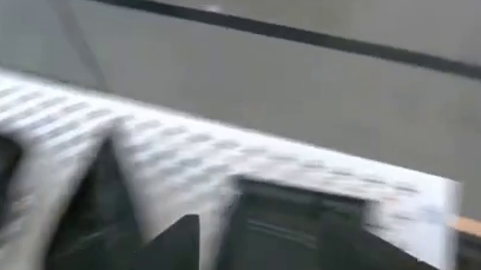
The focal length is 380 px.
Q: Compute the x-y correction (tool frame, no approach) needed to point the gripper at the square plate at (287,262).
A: 16 mm to the right, 44 mm down
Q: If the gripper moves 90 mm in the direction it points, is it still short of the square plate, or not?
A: no
